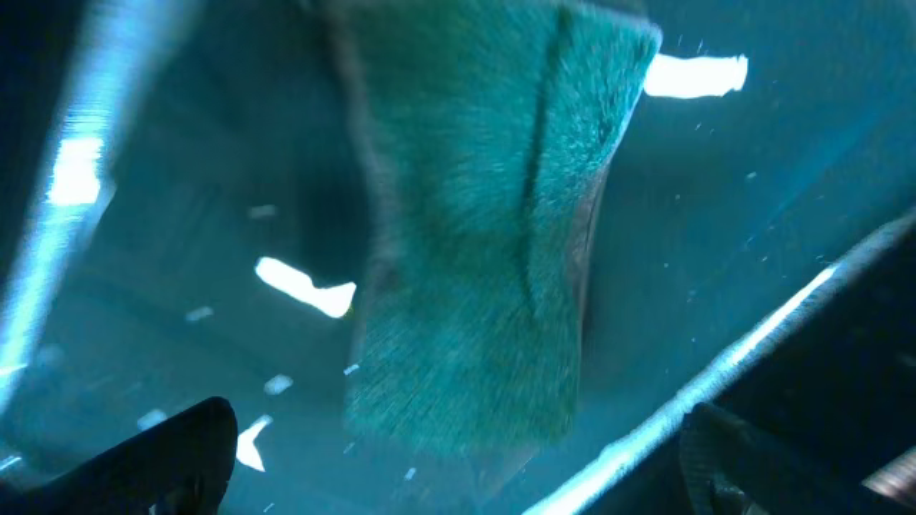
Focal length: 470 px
shift to point the fingers at the fuzzy green cloth at pixel (x=487, y=215) (inches): 0.3 to the right; 1.3 up
the fuzzy green cloth at pixel (x=487, y=215) axial distance ahead of gripper (inches): 1.2
